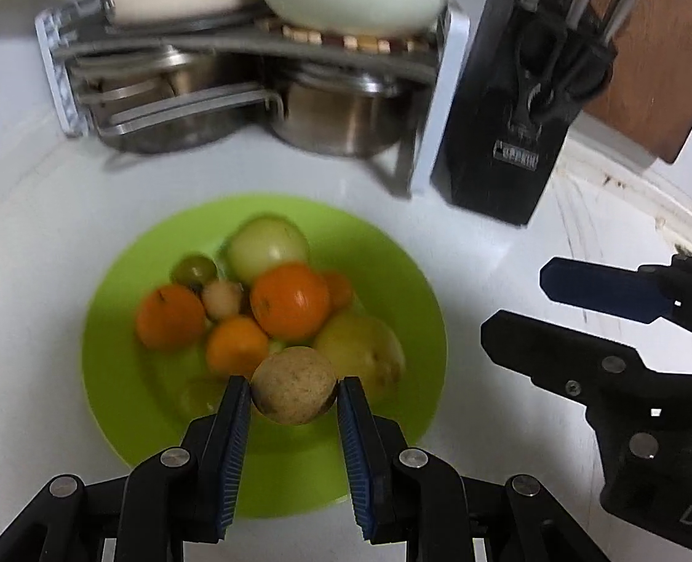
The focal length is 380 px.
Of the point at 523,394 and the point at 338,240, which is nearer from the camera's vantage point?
the point at 523,394

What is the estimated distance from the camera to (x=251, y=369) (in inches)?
7.22

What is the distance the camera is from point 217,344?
0.600 feet

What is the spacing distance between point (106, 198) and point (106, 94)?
0.10 m

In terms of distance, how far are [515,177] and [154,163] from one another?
0.34m

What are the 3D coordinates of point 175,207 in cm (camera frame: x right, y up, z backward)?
(-14.0, 6.3, -28.9)

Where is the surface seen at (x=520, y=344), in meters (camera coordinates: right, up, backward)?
(0.054, -0.019, -0.106)

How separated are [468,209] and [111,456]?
0.34 meters

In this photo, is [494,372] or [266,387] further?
[494,372]

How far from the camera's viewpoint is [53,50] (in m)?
0.24

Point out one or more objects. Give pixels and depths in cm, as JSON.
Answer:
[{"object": "green plate", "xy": [112, 366], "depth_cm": 17.9}, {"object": "small round brown fruit", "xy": [292, 383], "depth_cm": 11.1}, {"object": "yellowish pear", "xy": [363, 353], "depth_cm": 17.0}]

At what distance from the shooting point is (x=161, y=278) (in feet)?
0.75

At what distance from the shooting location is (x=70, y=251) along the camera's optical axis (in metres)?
0.24

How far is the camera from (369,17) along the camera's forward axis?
221 mm

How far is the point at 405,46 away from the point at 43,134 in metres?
0.39

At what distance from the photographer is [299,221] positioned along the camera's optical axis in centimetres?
27.2

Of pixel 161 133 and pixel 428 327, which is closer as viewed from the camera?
pixel 428 327

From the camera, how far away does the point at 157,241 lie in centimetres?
23.8
